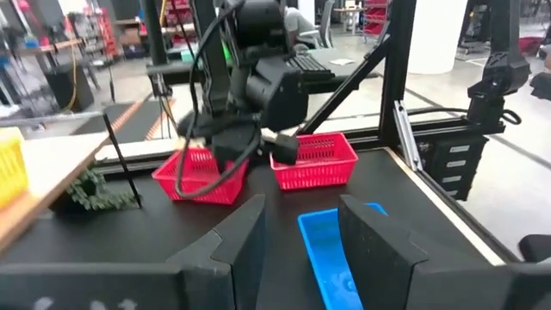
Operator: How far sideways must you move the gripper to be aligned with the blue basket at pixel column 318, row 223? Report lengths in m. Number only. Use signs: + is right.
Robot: 0.04
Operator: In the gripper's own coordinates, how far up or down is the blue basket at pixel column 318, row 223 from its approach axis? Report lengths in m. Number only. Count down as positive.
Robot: 0.15
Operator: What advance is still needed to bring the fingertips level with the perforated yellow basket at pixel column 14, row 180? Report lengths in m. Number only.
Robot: 0.17
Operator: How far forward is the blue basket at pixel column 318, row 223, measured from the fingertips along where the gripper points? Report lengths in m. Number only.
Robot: 0.22
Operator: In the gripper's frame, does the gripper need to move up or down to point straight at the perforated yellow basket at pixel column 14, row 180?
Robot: down
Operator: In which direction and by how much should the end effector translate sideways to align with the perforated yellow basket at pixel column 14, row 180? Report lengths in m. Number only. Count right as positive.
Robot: -0.29
